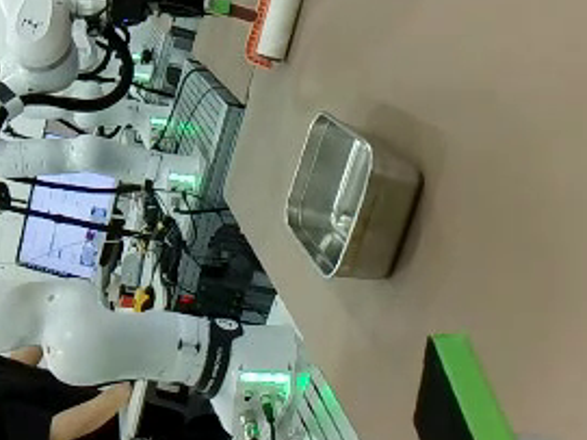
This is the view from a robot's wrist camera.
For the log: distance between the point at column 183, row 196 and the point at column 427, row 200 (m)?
1.687
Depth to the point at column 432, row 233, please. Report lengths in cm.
64.8
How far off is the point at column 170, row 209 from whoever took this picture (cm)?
239.4
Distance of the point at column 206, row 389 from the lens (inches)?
47.2
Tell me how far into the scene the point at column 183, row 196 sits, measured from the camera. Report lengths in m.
2.291
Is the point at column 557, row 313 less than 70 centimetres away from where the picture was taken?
Yes.
